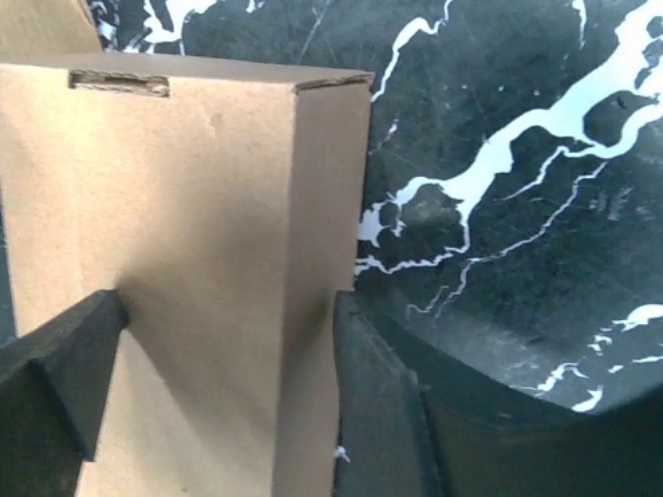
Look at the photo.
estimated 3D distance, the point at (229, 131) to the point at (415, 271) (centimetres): 8
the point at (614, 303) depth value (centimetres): 15
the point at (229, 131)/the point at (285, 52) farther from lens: point at (285, 52)
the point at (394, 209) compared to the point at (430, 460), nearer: point at (430, 460)
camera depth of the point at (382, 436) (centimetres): 9
